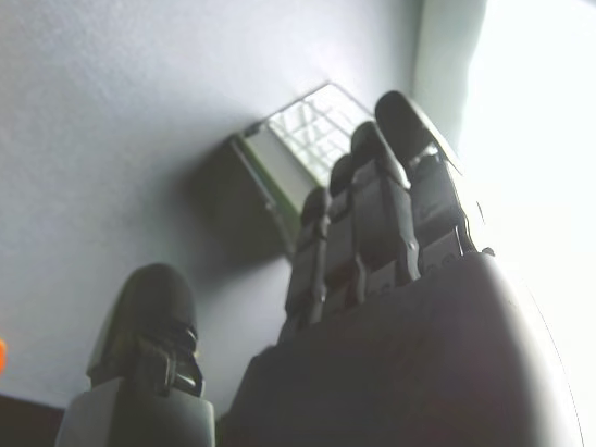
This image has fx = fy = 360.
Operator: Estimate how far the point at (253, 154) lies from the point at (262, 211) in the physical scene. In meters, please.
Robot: 0.097 meters.
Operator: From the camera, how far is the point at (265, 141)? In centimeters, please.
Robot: 32.2 centimeters.
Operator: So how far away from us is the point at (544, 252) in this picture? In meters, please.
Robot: 0.393 meters.
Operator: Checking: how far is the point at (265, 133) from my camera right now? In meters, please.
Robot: 0.328 meters.
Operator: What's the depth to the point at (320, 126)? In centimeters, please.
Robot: 33.2 centimeters.
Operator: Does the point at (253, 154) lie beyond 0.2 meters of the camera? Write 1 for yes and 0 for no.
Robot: 1
